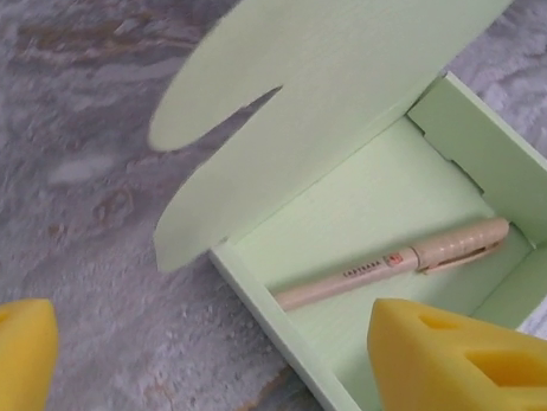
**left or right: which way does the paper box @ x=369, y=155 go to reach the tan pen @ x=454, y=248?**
right

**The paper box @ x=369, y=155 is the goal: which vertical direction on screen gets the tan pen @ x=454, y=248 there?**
up

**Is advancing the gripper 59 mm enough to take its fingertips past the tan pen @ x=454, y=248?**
no

